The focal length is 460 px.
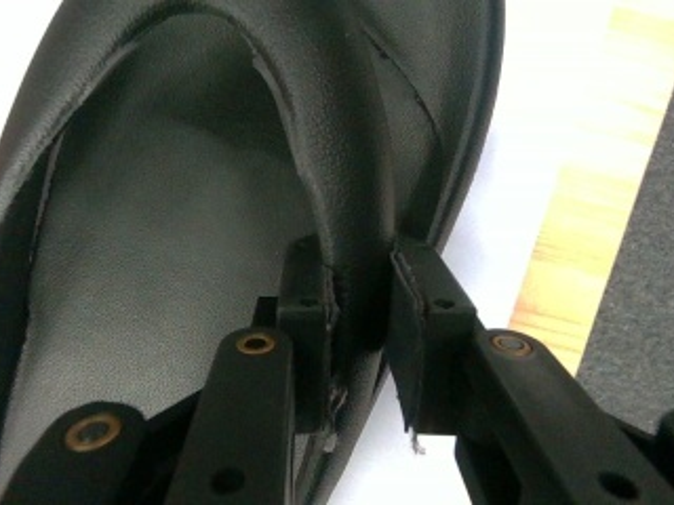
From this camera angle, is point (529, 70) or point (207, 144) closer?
point (207, 144)

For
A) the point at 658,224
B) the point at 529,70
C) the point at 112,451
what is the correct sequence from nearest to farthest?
the point at 112,451 < the point at 529,70 < the point at 658,224

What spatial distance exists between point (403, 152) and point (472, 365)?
0.060m

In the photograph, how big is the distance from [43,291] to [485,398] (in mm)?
94

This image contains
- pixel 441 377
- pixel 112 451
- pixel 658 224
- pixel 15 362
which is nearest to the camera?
pixel 112 451

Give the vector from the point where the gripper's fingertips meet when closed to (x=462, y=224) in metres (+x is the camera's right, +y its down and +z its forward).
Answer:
(0.042, -0.017, 0.053)

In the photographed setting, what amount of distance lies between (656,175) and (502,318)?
2.670 ft

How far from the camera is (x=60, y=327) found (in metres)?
0.103

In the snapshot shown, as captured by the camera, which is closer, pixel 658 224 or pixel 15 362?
pixel 15 362

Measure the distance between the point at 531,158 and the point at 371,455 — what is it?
0.122 meters

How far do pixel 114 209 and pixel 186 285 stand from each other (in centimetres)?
2.4

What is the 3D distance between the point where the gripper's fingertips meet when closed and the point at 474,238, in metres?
0.072

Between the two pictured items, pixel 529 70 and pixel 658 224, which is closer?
pixel 529 70

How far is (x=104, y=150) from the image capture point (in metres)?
0.101

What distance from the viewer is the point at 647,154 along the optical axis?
0.185 metres

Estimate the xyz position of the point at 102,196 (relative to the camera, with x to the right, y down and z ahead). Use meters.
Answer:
(-0.054, -0.013, 0.102)

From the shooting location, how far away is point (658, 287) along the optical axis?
2.694 feet

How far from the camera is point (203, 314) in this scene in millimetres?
111

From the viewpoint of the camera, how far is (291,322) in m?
0.076

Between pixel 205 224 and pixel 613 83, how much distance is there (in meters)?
0.168

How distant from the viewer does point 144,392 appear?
110mm

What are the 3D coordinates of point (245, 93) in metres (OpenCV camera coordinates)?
(-0.021, -0.037, 0.104)

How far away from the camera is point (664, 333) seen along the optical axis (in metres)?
0.829

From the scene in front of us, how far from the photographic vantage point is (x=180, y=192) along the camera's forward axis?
0.107 metres

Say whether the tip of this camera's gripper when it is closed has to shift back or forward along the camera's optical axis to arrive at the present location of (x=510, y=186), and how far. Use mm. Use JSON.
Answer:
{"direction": "forward", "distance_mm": 53}

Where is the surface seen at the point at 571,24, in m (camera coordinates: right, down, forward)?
(0.081, -0.080, 0.163)

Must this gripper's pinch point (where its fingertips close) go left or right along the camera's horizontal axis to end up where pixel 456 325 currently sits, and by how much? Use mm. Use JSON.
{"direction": "right", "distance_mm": 17}
